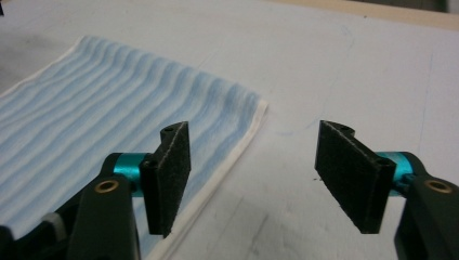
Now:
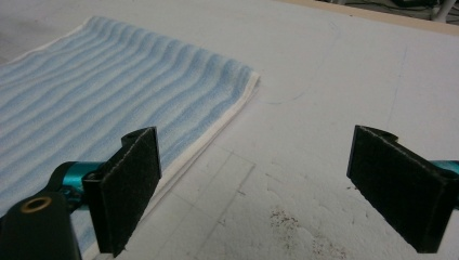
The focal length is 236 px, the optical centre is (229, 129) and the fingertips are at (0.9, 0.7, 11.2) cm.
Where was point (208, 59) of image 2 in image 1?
[209, 84]
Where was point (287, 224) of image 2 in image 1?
out of view
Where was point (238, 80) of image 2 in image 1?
[244, 110]
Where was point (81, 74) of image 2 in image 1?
[75, 107]
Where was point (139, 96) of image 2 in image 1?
[136, 134]
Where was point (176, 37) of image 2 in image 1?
[174, 57]
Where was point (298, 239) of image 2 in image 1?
out of view
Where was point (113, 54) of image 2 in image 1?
[107, 81]
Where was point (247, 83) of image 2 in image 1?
[254, 114]
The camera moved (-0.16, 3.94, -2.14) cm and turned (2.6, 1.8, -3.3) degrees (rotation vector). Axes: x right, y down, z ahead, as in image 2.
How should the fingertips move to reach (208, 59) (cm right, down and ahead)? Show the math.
Match in image 1: (209, 84)
Lens distortion: small
With the camera's turn undone = (209, 84) rotated by (-2.6, -1.8, 3.3) degrees = (204, 94)
Parallax in y = 94 - 59 = 35 px
Pixels from centre = 94 - 129 = -35 px
Depth = (focal length × move down - pixels from centre × move ahead) / parallax = (236 × 3.94 - (-35) × (-2.14)) / 35 = (929.84 - 74.9) / 35 = 854.94 / 35 = 24.4 cm
Right of the camera = (x - centre x) × depth / focal length = (208 - 229) × 24.4 / 236 = -2.2 cm
Down from the camera = (y - centre y) × depth / focal length = (59 - 129) × 24.4 / 236 = -7.2 cm
From the fingertips = (right, down, depth) - fingertips = (-2.2, -7.2, 24.4) - (0.9, 0.7, 11.2) = (-3.1, -7.9, 13.2) cm
Would the fingertips close on that exact spot? no
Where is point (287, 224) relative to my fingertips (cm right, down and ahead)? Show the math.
Match in image 1: out of view, so can't triangulate
Depth ≈ 14.2 cm
Right of the camera = (x - centre x) × depth / focal length = (287 - 229) × 14.2 / 236 = 3.5 cm
Down from the camera = (y - centre y) × depth / focal length = (224 - 129) × 14.2 / 236 = 5.7 cm
From the fingertips = (right, down, depth) - fingertips = (3.5, 5.7, 14.2) - (0.9, 0.7, 11.2) = (2.6, 5.0, 3.0) cm
Would the fingertips close on that exact spot? no
